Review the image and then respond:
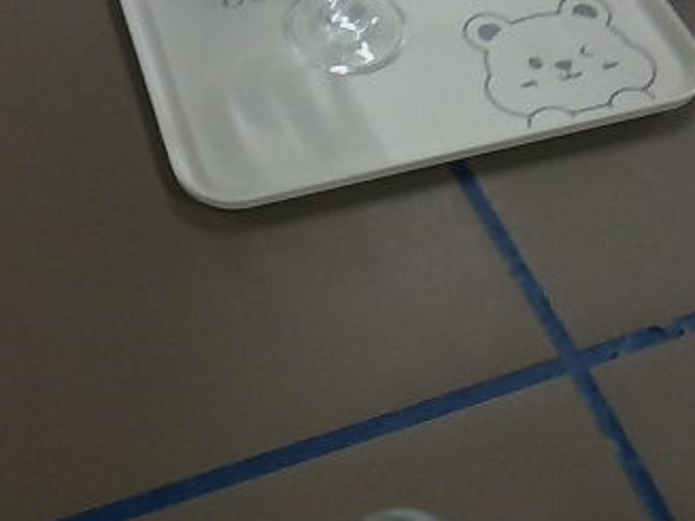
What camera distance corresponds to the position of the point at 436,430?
450mm

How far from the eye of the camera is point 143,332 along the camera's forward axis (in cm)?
46.9

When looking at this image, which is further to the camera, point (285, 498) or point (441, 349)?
point (441, 349)

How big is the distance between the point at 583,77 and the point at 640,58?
0.126 ft

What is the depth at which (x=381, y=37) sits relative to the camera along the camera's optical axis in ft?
1.891

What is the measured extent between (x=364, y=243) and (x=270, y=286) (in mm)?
54

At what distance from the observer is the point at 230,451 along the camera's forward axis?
0.439m

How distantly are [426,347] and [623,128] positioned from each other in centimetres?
18.1

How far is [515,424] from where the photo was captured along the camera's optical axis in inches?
17.85

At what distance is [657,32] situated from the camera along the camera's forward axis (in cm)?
59.0

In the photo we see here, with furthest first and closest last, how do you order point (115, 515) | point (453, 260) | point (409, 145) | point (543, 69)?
point (543, 69) > point (409, 145) > point (453, 260) > point (115, 515)

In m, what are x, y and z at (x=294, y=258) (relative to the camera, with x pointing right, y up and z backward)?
(-0.027, 0.001, -0.496)

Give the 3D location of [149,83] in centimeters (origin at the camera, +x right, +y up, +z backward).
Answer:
(-10.7, 9.6, -53.9)

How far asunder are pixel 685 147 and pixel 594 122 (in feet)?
0.175

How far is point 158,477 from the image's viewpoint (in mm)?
431

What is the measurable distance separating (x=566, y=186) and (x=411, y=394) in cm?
15.1

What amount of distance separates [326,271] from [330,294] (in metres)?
0.013

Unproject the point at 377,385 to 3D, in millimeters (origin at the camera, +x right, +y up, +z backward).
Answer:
(14, -59, -460)

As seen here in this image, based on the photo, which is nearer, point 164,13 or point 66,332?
point 66,332

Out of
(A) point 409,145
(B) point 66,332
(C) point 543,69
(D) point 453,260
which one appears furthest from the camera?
(C) point 543,69

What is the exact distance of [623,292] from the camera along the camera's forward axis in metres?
0.495

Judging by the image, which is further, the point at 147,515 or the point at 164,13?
the point at 164,13

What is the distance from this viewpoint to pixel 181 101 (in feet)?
1.789
